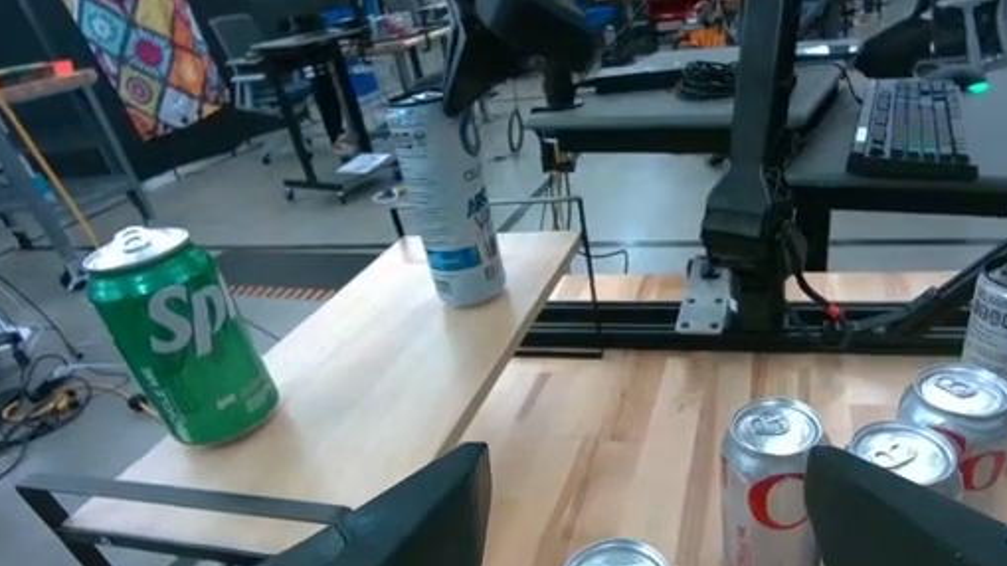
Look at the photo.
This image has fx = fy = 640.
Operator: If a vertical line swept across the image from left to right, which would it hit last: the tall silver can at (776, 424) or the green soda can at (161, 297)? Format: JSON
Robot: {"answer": "the tall silver can"}
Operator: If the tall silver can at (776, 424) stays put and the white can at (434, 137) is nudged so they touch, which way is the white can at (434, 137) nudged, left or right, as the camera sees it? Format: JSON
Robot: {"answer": "right"}
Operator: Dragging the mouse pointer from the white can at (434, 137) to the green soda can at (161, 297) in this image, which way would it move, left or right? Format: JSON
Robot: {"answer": "left"}
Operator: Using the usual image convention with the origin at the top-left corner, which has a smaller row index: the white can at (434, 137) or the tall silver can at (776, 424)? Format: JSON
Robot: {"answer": "the white can"}
